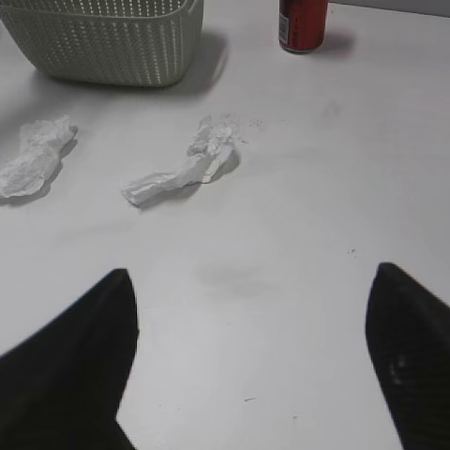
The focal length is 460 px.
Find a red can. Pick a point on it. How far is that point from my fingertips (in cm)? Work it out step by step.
Where the fingertips would meet: at (254, 304), depth ≈ 12.1 cm
Red can: at (303, 22), depth ≈ 53.2 cm
Forward = object depth − fingertip depth = 53.2 − 12.1 = 41.1 cm
Right of the fingertips ≈ 5.2 cm
Down from the fingertips ≈ -23.8 cm
Total distance = √(forward² + right² + down²) = √(41.1² + 5.2² + (-23.8)²) = 47.8 cm
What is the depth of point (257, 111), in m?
0.497
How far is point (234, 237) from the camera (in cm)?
39.1
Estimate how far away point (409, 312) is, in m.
0.094
